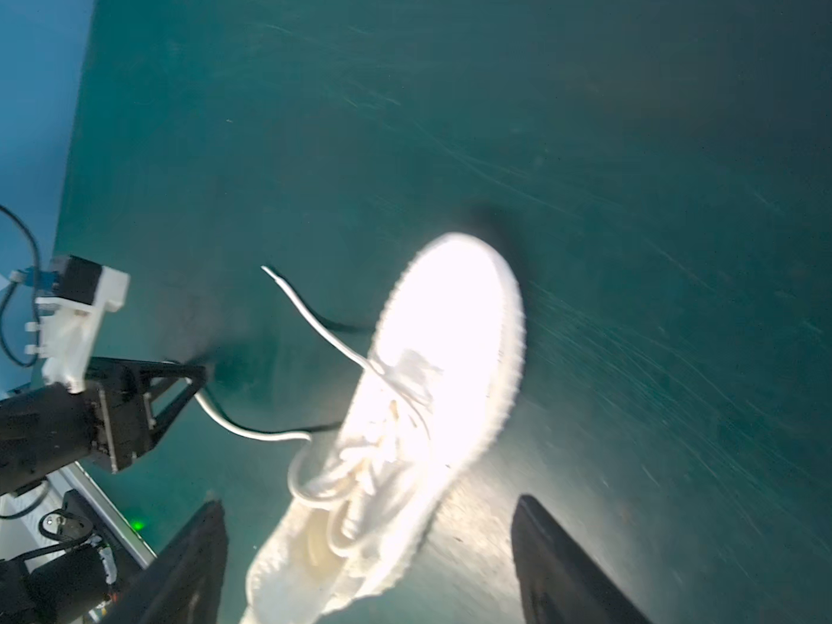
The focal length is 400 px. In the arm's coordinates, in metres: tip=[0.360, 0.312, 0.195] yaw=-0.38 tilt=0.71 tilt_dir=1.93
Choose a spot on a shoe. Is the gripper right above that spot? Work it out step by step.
Shoe: pixel (437, 387)
Going straight down, the gripper lands at: (490, 397)
Error right in the image ≈ -0.028 m
Error up in the image ≈ 0.004 m
Image right, in the arm's axes = (cos(yaw), sin(yaw)) = (cos(-0.38), sin(-0.38)) = (0.929, -0.371)
Image up, in the arm's axes = (-sin(yaw), cos(yaw)) = (0.371, 0.929)
Move = error right × image right + error up × image up = -0.028 × (0.929, -0.371) + 0.004 × (0.371, 0.929) = (-0.025, 0.014) m
Target = tip + move = (0.360, 0.312) + (-0.025, 0.014) = (0.335, 0.326) m
Distance to move = √((-0.025)² + 0.014²) = 0.029 m
Lined up (within 0.02 m)? 0.029 ≥ 0.02, so no
